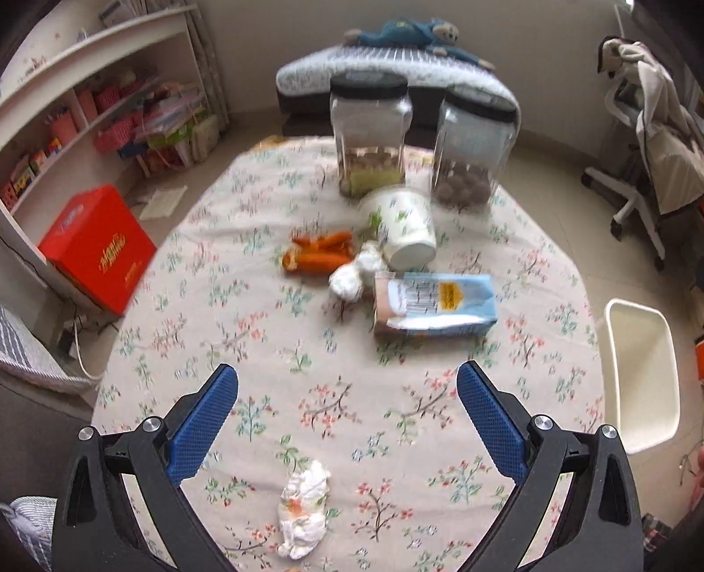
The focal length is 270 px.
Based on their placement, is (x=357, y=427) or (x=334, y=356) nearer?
(x=357, y=427)

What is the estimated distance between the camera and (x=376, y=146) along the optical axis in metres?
0.282

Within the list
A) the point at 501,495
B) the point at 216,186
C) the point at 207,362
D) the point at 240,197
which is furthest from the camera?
the point at 216,186

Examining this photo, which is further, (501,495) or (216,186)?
(216,186)

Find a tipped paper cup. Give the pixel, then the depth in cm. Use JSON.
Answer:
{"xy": [405, 228], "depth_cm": 25.8}

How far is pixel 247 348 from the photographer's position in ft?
0.820

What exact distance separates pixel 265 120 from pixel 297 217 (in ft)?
3.538

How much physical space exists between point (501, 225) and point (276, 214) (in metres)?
0.304

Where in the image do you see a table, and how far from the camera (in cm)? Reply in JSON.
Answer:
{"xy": [264, 352], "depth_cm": 24.7}

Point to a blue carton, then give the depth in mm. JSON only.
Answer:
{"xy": [434, 303], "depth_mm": 235}

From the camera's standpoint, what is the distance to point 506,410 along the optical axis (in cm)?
7.1

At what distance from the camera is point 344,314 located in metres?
0.267

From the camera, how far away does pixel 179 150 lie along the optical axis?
0.871 meters

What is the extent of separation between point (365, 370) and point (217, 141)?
129.4cm

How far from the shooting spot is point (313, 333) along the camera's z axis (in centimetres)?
25.8

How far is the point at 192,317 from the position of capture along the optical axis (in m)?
0.270

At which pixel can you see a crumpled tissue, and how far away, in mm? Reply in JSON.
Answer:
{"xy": [304, 507], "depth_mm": 151}

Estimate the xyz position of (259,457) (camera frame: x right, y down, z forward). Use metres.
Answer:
(-0.080, 0.148, 0.194)

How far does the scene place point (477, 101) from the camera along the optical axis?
8.66 inches

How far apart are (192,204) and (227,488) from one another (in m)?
0.902

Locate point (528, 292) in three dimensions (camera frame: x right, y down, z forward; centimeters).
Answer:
(20.4, 0.7, 27.0)
